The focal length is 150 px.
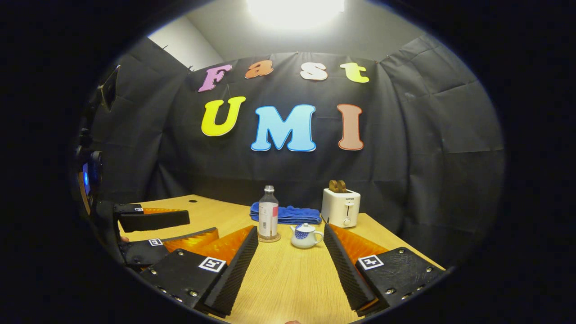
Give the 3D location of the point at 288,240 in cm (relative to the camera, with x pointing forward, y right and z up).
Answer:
(41.8, -0.1, -28.1)

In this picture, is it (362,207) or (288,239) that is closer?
(288,239)

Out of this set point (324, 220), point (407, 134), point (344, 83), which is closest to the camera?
point (324, 220)

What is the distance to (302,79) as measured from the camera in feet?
2.658

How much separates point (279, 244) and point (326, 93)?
36.36 inches

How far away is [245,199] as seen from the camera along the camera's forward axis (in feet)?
2.582

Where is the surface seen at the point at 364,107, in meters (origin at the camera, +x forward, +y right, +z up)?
(0.742, 0.478, 0.418)

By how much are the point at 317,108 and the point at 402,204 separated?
831mm

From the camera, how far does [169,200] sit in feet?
1.969

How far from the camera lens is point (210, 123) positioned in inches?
30.80

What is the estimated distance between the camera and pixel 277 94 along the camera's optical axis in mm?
808

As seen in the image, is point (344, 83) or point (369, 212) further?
point (344, 83)

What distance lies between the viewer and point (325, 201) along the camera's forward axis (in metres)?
0.642

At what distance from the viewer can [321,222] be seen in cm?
57.0

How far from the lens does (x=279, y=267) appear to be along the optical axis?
0.854 ft

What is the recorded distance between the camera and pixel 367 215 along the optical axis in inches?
25.01

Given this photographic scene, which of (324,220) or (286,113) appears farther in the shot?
(286,113)

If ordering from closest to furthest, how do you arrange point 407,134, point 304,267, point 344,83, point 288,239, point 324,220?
point 304,267 → point 288,239 → point 324,220 → point 407,134 → point 344,83

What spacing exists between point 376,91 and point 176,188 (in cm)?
165.3

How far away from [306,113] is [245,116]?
36.6cm

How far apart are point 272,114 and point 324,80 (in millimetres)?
462

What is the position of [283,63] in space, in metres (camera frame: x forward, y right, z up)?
(0.849, -0.044, 0.912)

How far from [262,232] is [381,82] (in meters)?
1.265
